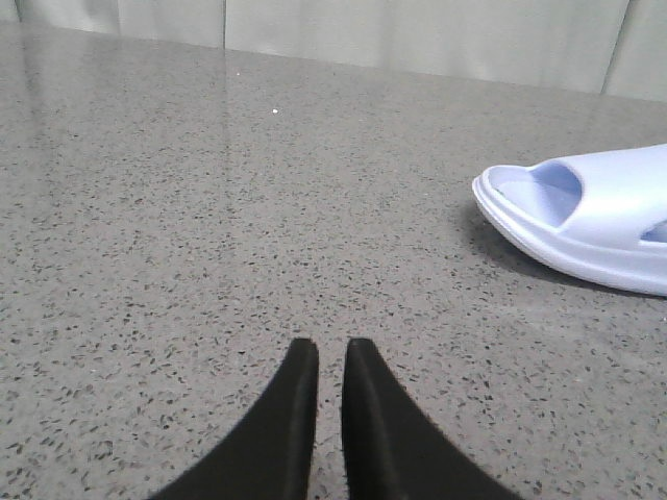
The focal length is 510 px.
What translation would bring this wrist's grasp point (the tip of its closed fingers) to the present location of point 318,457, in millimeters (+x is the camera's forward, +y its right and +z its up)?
(45, -5, -38)

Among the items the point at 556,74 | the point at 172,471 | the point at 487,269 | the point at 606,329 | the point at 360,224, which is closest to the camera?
the point at 172,471

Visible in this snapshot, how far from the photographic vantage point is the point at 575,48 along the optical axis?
584 millimetres

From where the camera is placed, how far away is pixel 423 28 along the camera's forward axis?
58.8 cm

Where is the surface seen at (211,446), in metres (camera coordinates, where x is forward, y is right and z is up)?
(0.161, -0.038, -0.067)

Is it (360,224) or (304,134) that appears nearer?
(360,224)

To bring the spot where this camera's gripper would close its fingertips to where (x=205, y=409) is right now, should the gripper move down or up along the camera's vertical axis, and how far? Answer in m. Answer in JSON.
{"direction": "down", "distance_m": 0.027}

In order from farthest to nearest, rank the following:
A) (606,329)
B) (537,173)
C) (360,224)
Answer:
1. (537,173)
2. (360,224)
3. (606,329)

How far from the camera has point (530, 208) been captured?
0.936ft

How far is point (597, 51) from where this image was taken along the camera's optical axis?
584 mm

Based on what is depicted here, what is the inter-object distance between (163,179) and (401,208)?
14.5 centimetres

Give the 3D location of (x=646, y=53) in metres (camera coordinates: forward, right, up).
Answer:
(0.582, 0.351, 0.197)

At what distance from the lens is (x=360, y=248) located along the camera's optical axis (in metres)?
0.27

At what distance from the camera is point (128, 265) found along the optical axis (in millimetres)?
234

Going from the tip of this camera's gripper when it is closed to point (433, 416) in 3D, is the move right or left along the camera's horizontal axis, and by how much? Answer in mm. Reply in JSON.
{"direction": "right", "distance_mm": 35}

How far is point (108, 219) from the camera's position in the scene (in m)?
0.27

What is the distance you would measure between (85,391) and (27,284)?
69 mm

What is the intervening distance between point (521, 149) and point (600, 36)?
0.841 feet

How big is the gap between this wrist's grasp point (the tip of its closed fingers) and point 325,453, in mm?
60

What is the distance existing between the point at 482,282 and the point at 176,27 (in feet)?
1.65

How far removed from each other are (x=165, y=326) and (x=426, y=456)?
154mm

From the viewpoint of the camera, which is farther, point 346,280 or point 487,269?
point 487,269

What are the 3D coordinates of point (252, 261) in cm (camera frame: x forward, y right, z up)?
(24.7, -3.9, -1.6)

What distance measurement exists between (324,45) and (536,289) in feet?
1.42

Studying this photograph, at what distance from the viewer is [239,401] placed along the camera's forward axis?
0.578ft

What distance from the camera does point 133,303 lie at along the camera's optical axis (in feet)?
0.70

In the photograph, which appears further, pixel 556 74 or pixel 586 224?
pixel 556 74
